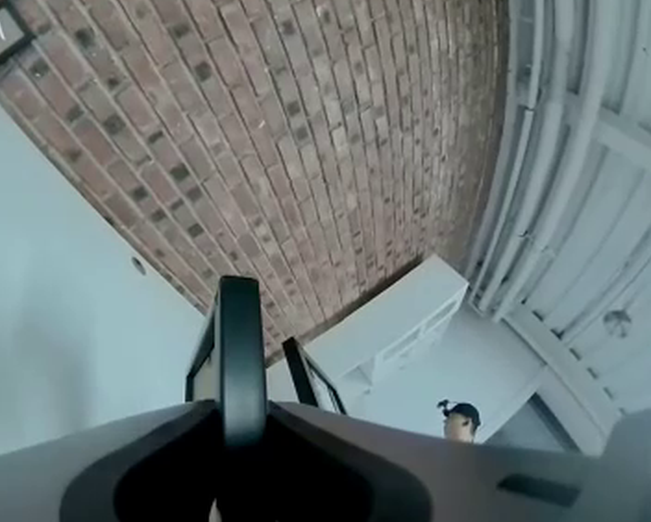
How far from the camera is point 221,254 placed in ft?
2.574

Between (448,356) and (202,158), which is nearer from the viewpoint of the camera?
(202,158)

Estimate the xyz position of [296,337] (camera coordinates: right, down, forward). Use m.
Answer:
(-0.129, 0.374, 1.342)

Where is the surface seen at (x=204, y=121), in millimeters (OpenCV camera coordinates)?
(-252, -318, 542)

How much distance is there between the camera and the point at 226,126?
0.581 meters

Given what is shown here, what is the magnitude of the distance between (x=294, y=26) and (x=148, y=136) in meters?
0.418

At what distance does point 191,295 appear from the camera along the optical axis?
0.805 metres

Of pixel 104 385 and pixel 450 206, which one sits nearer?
pixel 104 385

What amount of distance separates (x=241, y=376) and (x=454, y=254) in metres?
1.964

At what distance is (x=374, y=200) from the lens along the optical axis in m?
1.058

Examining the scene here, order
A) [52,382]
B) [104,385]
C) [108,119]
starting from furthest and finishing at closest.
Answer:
[108,119] > [104,385] > [52,382]

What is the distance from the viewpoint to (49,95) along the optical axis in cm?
30.0

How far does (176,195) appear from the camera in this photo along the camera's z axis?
1.956ft

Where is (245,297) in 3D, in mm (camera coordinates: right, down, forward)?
(-32, 15, 111)

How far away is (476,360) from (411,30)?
8.071ft

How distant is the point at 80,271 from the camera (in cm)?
27.9

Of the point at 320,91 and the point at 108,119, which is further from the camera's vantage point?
the point at 320,91

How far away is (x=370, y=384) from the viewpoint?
4.761ft

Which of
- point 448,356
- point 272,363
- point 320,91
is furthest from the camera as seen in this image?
point 448,356

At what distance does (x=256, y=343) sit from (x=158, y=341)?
40.0 cm

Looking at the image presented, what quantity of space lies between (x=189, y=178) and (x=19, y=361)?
0.555 meters

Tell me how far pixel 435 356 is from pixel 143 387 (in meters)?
2.277

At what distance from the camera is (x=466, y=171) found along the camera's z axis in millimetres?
1356
